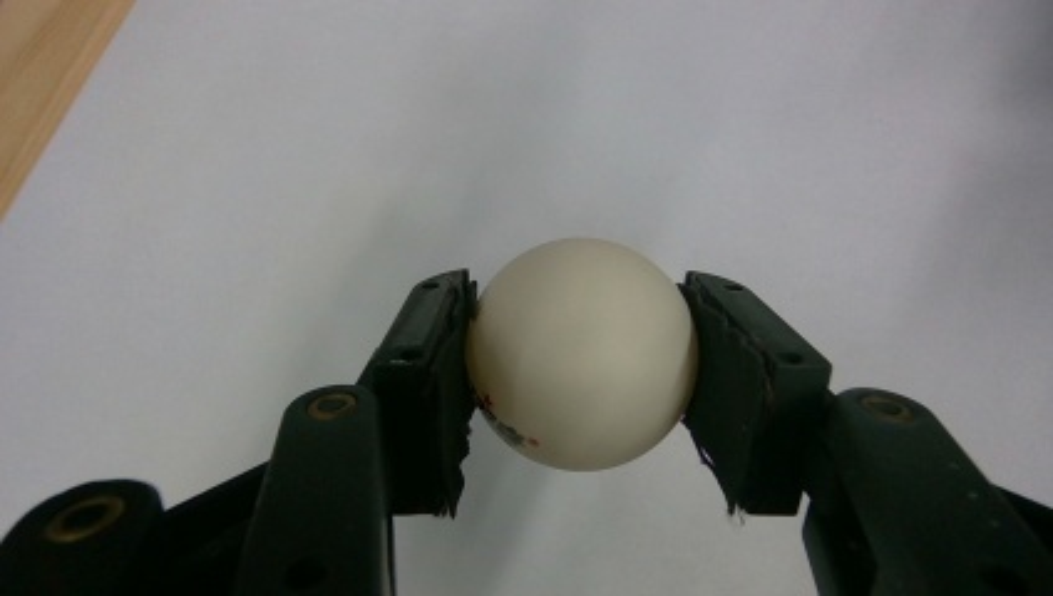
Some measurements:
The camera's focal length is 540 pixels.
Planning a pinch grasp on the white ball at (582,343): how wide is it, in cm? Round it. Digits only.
3
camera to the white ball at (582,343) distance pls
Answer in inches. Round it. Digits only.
3
